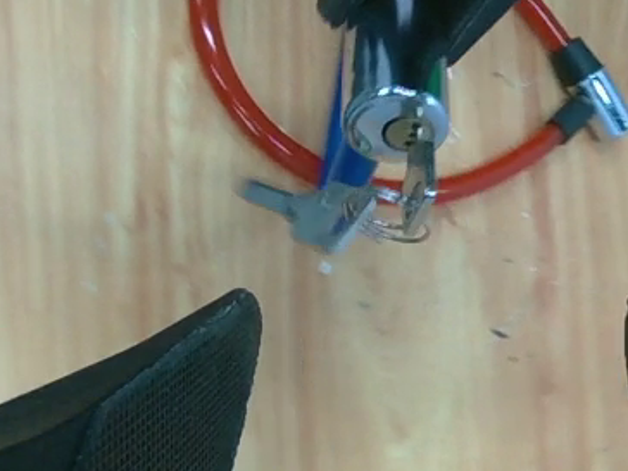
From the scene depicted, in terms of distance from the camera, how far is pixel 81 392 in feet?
0.333

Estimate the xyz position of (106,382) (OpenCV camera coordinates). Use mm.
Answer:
(-26, 19, 105)

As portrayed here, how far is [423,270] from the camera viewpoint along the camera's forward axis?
1.193 feet

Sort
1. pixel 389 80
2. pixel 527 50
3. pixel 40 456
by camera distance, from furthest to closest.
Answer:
pixel 527 50, pixel 389 80, pixel 40 456

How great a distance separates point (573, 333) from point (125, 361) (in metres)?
0.332

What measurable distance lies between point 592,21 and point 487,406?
239mm

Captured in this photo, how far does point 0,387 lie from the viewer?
29.5 centimetres

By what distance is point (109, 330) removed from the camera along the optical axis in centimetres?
31.0

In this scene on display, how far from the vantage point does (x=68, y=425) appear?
0.089 m

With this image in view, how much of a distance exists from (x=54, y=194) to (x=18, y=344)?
5.7cm

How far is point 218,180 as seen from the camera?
1.088 feet

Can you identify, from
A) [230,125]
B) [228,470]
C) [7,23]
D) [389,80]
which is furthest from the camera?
[230,125]

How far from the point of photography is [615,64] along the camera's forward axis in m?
0.429

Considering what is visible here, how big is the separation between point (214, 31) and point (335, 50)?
0.196ft

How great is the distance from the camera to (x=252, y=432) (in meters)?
0.325

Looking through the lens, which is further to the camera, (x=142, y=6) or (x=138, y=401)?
(x=142, y=6)

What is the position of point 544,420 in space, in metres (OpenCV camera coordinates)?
(0.121, 0.098, 0.380)

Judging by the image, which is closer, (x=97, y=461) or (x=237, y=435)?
(x=97, y=461)

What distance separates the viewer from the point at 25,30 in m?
0.311

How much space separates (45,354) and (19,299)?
0.88 inches

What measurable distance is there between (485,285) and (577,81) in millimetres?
127

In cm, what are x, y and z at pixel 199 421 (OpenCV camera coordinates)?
(-1.7, 2.9, 12.4)

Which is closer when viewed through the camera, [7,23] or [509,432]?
[7,23]
